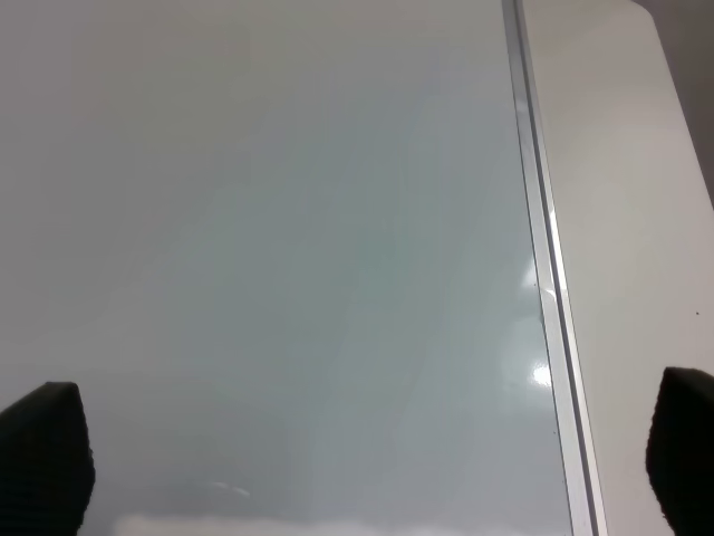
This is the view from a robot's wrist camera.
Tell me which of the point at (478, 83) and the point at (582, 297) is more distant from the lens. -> the point at (478, 83)
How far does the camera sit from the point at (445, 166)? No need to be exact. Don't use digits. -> five hundred three millimetres
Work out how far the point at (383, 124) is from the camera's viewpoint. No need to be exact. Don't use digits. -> five hundred nineteen millimetres
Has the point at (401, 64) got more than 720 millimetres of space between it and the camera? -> no
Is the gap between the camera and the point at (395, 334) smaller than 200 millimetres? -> no
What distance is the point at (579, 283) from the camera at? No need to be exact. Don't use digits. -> four hundred fifty-eight millimetres
